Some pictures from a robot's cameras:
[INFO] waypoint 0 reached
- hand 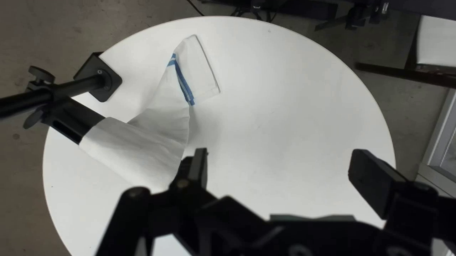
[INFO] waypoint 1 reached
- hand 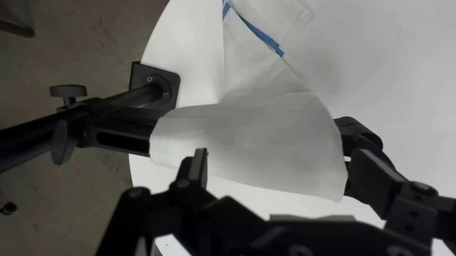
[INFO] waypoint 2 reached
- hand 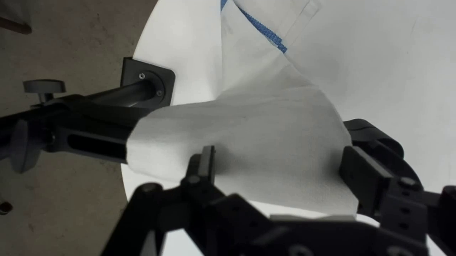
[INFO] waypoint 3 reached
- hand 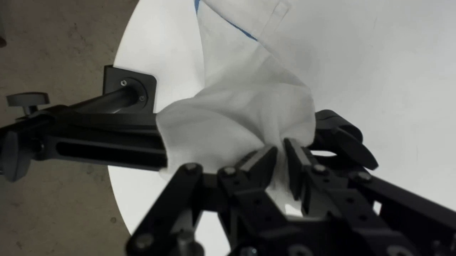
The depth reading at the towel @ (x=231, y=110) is 200 mm.
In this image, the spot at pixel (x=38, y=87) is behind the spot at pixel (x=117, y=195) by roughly 746 mm.
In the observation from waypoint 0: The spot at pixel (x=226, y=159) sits 639 mm from the camera.
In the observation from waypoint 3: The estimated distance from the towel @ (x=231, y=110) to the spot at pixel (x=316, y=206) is 105 mm.
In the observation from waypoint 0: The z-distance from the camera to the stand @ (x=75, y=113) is 403 mm.
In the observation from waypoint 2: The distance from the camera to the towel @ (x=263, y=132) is 170 mm.
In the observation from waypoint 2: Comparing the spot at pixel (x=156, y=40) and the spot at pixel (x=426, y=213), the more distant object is the spot at pixel (x=156, y=40).
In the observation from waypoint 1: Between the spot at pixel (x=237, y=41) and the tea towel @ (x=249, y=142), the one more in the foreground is the tea towel @ (x=249, y=142).
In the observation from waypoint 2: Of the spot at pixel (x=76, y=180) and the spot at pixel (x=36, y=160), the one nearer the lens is the spot at pixel (x=36, y=160).
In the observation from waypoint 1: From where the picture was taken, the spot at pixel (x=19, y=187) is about 1558 mm away.
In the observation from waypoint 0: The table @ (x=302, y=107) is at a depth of 596 mm.
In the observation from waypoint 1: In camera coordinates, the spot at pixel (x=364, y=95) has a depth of 397 mm.
